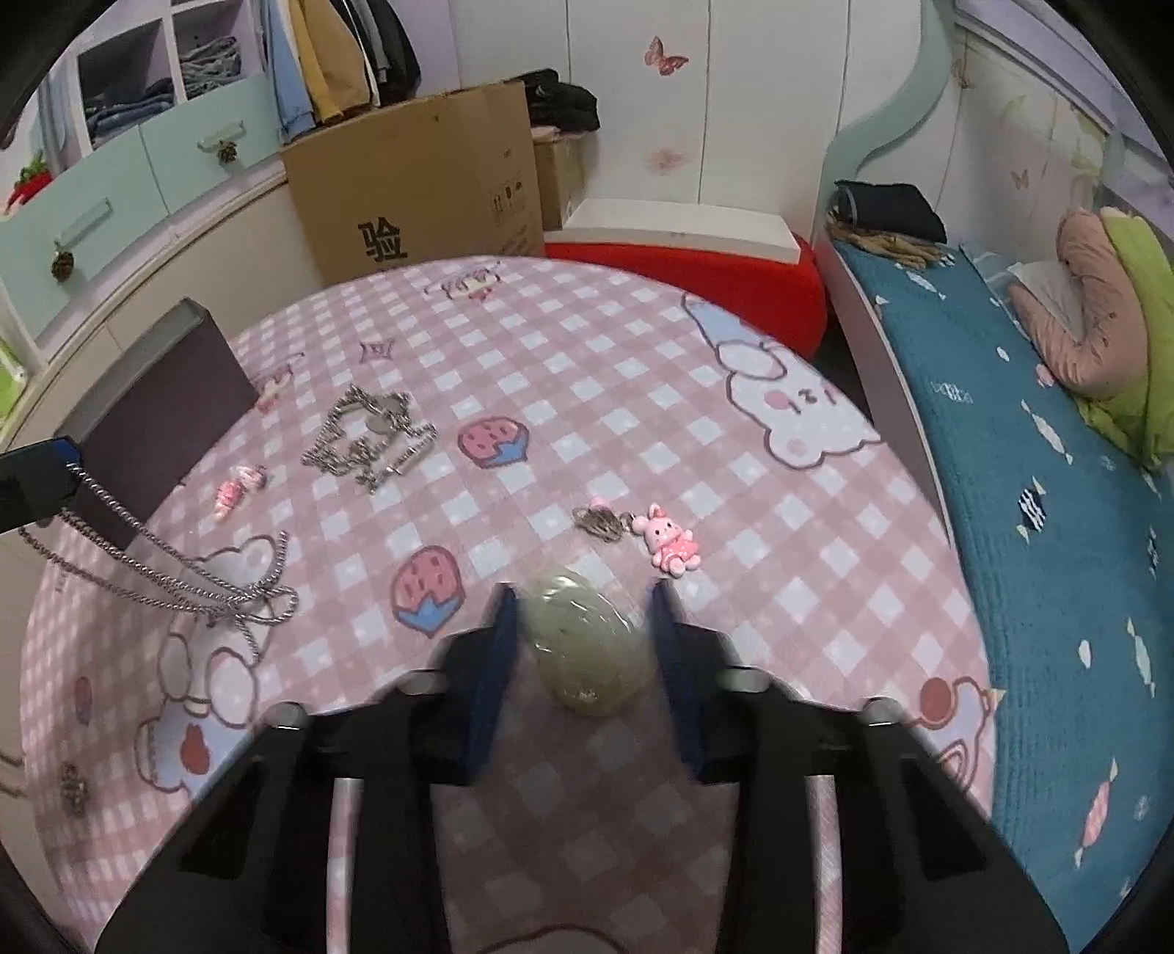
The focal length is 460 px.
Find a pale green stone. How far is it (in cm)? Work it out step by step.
Location: (591, 646)
Opposite edges: (541, 680), (616, 605)
Size in the image = √((616 - 541)² + (680 - 605)²) = 106 px
True size ≈ 2.9 cm
Depth = focal length · true size / size in the image = 460 · 2.9 / 106 = 12.6 cm
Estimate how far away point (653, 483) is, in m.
0.16
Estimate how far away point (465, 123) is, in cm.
56.2
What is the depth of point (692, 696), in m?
0.08
